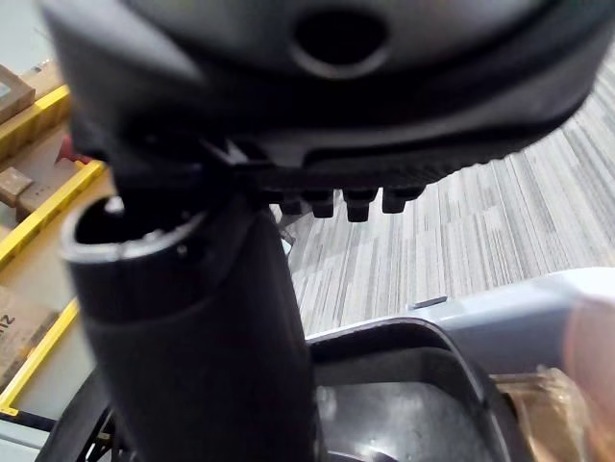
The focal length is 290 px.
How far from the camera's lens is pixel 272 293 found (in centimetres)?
6.3

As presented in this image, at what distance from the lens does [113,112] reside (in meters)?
0.048

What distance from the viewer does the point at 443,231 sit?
2.740ft

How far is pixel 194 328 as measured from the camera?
0.052 m

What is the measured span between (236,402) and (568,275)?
0.491 ft

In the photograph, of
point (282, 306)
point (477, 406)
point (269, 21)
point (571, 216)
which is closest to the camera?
point (269, 21)

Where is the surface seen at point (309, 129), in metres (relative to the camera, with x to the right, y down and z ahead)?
(-0.001, -0.018, 0.050)

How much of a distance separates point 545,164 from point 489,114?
2.935 ft

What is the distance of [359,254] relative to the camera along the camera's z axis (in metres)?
1.009

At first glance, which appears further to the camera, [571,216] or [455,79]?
[571,216]

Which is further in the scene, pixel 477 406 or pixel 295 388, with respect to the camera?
pixel 477 406

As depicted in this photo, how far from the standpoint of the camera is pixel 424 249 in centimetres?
84.9

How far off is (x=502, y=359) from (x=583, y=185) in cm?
74.5

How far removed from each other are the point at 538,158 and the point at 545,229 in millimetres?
216

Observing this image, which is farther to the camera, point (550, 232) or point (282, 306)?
point (550, 232)

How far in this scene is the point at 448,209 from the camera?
857 mm

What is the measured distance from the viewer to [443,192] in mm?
900

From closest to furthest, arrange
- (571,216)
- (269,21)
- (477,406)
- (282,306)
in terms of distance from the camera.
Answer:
(269,21) → (282,306) → (477,406) → (571,216)

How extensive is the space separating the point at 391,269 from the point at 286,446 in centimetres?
85.4

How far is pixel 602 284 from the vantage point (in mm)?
121

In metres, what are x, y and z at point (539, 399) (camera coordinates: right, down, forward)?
(0.099, 0.071, 0.126)

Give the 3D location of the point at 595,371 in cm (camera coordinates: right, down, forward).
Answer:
(11.8, 5.7, 11.9)

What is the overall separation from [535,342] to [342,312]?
82.9 centimetres
